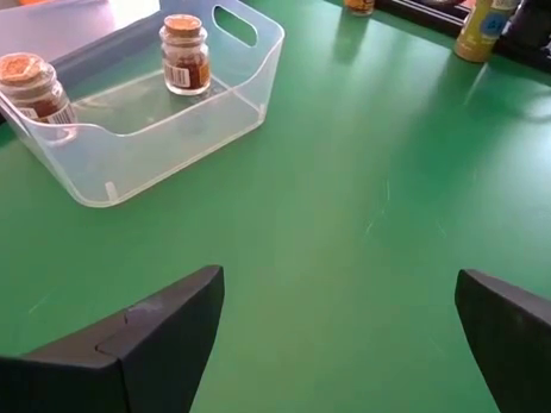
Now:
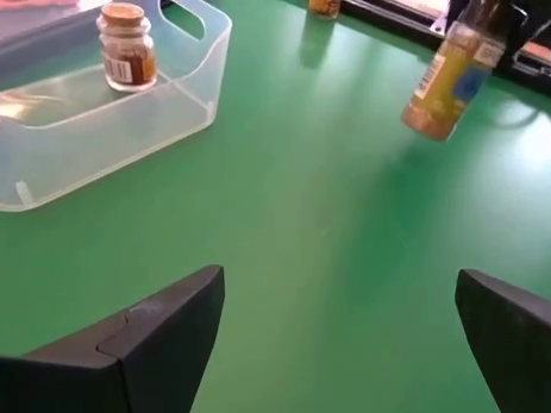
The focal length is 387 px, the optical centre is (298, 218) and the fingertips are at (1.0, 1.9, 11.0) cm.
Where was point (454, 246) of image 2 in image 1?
[486, 238]
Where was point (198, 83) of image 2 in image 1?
[252, 89]
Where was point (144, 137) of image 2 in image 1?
[206, 139]
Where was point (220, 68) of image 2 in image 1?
[272, 75]
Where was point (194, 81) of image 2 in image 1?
[249, 88]
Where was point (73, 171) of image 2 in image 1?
[148, 171]
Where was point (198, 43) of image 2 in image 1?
[249, 49]
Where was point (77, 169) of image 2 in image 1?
[151, 169]
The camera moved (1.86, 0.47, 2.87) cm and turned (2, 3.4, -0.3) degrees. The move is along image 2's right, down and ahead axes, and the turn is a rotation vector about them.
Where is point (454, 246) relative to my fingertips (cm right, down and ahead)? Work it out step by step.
Same point in image 1: (486, 238)
Lens distortion: small
Corrected for the turn = (486, 238) rotated by (-2, -3.4, 0.3) degrees = (459, 252)
Disparity in y = 252 - 246 = 6 px, too small to triangulate
Depth ~ 28.6 cm
Right of the camera = (x - centre x) * depth / focal length = (454 - 298) * 28.6 / 387 = 11.5 cm
Down from the camera = (y - centre y) * depth / focal length = (246 - 218) * 28.6 / 387 = 2.1 cm
From the fingertips = (right, down, depth) - fingertips = (11.5, 2.1, 28.6) - (1.0, 1.9, 11.0) = (10.5, 0.2, 17.6) cm
If I closed now, would that point be between the fingertips? no
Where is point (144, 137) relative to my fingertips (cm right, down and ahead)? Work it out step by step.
Same point in image 1: (206, 139)
Lens distortion: small
Corrected for the turn = (206, 139) rotated by (-2, -3.4, 0.3) degrees = (182, 151)
Disparity in x = 182 - 144 = 38 px
Pixels from centre = 182 - 298 = -116 px
Depth = (focal length * move right - pixels from centre * move ahead) / disparity = (387 * 1.86 - (-116) * 2.87) / 38 = (719.82 - (-332.92)) / 38 = 1052.74 / 38 = 27.7 cm
Right of the camera = (x - centre x) * depth / focal length = (144 - 298) * 27.7 / 387 = -11.0 cm
Down from the camera = (y - centre y) * depth / focal length = (137 - 218) * 27.7 / 387 = -5.8 cm
From the fingertips = (right, down, depth) - fingertips = (-11.0, -5.8, 27.7) - (1.0, 1.9, 11.0) = (-12.0, -7.7, 16.7) cm
If I closed now, would that point be between the fingertips? no
